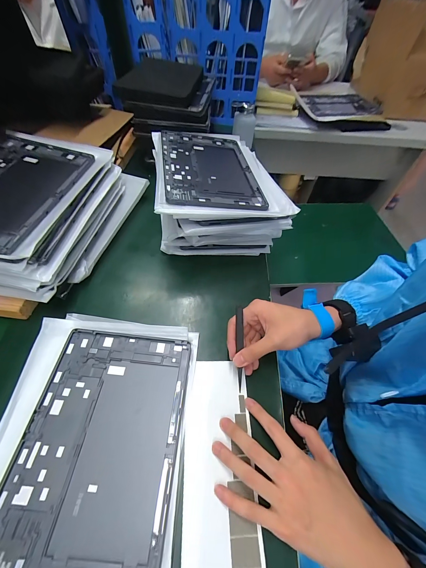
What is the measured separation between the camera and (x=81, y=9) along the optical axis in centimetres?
60.8

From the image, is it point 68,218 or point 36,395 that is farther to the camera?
point 68,218

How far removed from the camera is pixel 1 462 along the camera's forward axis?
252mm

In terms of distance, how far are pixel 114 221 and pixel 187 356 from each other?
297 millimetres

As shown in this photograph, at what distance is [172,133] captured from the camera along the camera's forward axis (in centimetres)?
51.2

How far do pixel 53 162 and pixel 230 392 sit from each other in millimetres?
480

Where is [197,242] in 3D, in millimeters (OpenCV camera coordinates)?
(-27, -71, 404)

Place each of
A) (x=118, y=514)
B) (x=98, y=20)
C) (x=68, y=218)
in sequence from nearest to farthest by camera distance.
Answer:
(x=118, y=514) < (x=68, y=218) < (x=98, y=20)

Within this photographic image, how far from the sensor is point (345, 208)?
952 millimetres

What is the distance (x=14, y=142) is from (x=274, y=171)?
0.88 meters

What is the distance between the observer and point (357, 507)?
238 mm

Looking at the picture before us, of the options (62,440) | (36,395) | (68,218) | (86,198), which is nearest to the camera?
(62,440)

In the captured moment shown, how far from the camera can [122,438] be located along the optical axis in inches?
10.70

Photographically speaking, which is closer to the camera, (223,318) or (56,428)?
(56,428)

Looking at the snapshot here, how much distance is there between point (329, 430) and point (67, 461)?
1.218ft

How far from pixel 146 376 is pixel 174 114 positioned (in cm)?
52.5

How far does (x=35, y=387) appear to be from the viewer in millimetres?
296

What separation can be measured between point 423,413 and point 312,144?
35.29 inches

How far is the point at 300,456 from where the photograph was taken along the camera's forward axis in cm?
25.7

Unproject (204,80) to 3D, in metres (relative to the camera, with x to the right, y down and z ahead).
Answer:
(-0.024, -0.535, 0.633)

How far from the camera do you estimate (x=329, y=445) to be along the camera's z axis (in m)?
0.38

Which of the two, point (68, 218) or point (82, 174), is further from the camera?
point (82, 174)

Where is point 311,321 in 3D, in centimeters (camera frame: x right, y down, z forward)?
(13.0, 4.9, 31.7)
